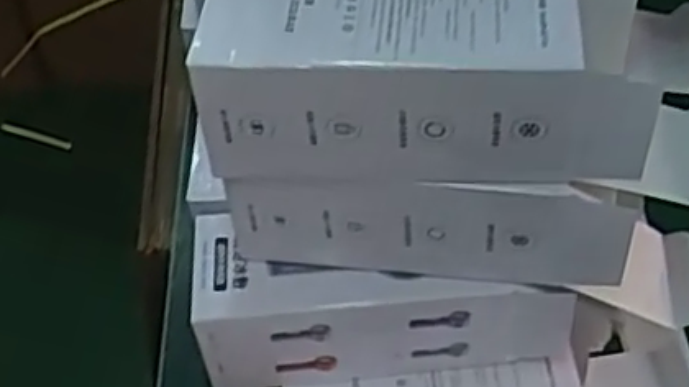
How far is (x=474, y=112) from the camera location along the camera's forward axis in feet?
1.33

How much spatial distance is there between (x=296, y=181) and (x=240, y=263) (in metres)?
0.08

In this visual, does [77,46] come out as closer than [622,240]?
No

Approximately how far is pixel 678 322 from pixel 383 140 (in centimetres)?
18.9

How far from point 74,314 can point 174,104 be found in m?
1.29

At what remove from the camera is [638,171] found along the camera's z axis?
0.42m

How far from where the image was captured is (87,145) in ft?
7.02

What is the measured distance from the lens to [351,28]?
414 mm

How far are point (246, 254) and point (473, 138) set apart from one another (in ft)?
0.51

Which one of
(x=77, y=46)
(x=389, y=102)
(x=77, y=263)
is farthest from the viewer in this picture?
(x=77, y=263)

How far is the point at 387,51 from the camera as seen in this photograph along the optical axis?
0.41m

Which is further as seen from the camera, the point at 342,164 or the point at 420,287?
the point at 420,287

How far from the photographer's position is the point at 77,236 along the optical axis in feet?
6.99

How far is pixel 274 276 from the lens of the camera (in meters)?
0.51

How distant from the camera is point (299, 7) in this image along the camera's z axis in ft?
1.42

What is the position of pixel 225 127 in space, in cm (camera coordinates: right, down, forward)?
(-5.2, -2.9, 43.2)

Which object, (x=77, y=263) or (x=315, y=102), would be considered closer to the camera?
(x=315, y=102)

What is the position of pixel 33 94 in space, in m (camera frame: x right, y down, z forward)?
(-0.634, -0.202, 2.011)

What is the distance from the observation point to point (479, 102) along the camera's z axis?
0.40 meters

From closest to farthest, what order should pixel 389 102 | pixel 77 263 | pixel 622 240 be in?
pixel 389 102 → pixel 622 240 → pixel 77 263

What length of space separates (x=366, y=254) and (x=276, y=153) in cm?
8.0

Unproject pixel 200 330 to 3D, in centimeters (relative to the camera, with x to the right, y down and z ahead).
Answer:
(-7.2, 6.8, 49.3)

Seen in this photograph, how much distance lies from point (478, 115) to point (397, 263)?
0.11 meters
